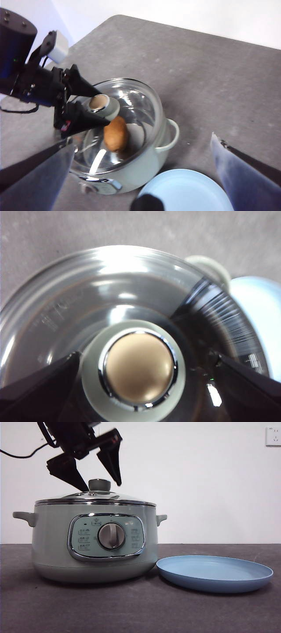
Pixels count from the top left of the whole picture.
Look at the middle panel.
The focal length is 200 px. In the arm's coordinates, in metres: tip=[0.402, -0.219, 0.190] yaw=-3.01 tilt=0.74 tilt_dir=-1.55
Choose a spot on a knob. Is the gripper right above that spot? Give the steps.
Knob: pixel (138, 364)
Spot straight below the gripper: (143, 356)
Offset right in the picture ≈ -0.005 m
Offset up in the picture ≈ -0.007 m
Picture right, in the arm's axes = (cos(yaw), sin(yaw)) = (cos(-3.01), sin(-3.01)) = (-0.991, -0.131)
Picture up, in the arm's axes = (-sin(yaw), cos(yaw)) = (0.131, -0.991)
Move = offset right × picture right + offset up × picture up = -0.005 × (-0.991, -0.131) + (-0.007) × (0.131, -0.991) = (0.004, 0.008) m
Target = tip + move = (0.402, -0.219) + (0.004, 0.008) = (0.406, -0.211) m
Length of the move = √(0.004² + 0.008²) = 0.009 m
Lined up (within 0.02 m)? 0.009 < 0.02, so yes
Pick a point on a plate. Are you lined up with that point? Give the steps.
Plate: pixel (259, 312)
Spot straight below the gripper: (143, 356)
Offset right in the picture ≈ 0.226 m
Offset up in the picture ≈ 0.113 m
Picture right, in the arm's axes = (cos(yaw), sin(yaw)) = (cos(-3.01), sin(-3.01)) = (-0.991, -0.131)
Picture up, in the arm's axes = (-sin(yaw), cos(yaw)) = (0.131, -0.991)
Move = offset right × picture right + offset up × picture up = 0.226 × (-0.991, -0.131) + 0.113 × (0.131, -0.991) = (-0.209, -0.142) m
Target = tip + move = (0.402, -0.219) + (-0.209, -0.142) = (0.193, -0.361) m
Length of the move = √((-0.209)² + (-0.142)²) = 0.253 m
Lined up (within 0.02 m)? 0.253 ≥ 0.02, so no
